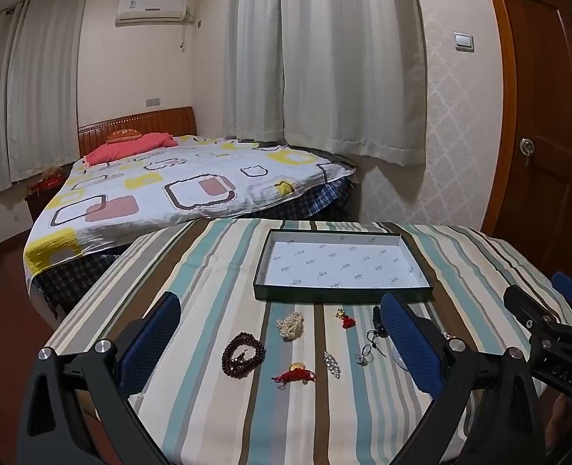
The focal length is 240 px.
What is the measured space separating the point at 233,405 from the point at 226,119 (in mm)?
1984

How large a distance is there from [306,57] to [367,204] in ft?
2.863

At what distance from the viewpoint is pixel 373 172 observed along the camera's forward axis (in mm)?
1154

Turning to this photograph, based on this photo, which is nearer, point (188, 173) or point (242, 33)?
point (188, 173)

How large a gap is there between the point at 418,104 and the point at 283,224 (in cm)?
77.4

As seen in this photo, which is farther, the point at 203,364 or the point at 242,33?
the point at 242,33

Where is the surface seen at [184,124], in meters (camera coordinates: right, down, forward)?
(-1.172, -1.247, 2.444)

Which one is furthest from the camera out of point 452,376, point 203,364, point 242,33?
point 242,33

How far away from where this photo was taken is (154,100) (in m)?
2.148

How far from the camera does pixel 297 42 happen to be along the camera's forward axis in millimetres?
1041

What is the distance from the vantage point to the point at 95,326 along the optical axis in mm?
313

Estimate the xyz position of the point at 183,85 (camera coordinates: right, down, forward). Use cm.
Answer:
(-120.3, -173.3, 230.6)

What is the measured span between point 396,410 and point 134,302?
0.464 m

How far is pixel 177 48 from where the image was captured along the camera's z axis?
2011 mm

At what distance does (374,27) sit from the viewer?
0.741 m

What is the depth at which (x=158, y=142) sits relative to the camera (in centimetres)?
188.3

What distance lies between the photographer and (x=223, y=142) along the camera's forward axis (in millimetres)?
1867

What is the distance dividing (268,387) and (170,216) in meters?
0.605

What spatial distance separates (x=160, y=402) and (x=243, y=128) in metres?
1.711

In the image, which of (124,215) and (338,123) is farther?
(338,123)

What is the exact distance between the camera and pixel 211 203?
2.667ft

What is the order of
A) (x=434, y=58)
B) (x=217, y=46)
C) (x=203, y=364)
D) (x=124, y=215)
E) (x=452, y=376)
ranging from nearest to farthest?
(x=452, y=376)
(x=203, y=364)
(x=124, y=215)
(x=434, y=58)
(x=217, y=46)

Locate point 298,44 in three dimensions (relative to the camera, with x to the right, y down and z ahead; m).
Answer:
(0.073, -1.032, 1.043)
